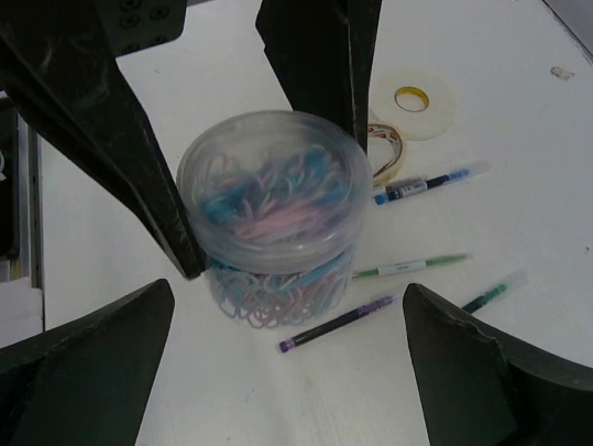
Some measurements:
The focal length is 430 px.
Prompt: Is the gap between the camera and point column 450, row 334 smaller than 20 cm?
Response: Yes.

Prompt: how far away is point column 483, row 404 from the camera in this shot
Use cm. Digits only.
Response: 8.2

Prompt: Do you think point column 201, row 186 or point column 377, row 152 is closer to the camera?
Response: point column 201, row 186

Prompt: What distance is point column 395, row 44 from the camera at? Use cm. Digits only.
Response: 57.8

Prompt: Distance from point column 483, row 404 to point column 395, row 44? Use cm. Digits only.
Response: 57.3

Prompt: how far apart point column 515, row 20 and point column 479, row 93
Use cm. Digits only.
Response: 17.1

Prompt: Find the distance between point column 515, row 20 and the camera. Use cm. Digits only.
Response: 62.1

